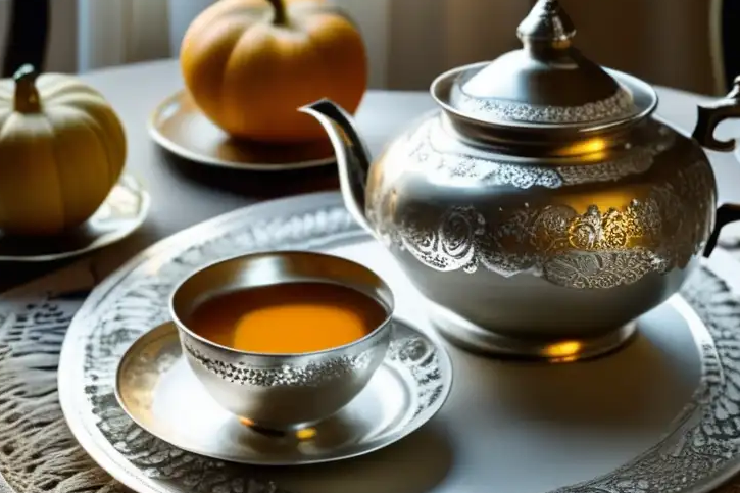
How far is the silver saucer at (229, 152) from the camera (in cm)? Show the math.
Edge pixels: (161, 102), (334, 163)
Actual size ≈ 14.5 cm
Size in the image = √((334 - 161)² + (163 - 102)²) = 183 px
Focal length ≈ 1340 px
Depth = focal length · actual size / size in the image = 1340 · 14.5 / 183 = 106.2 cm
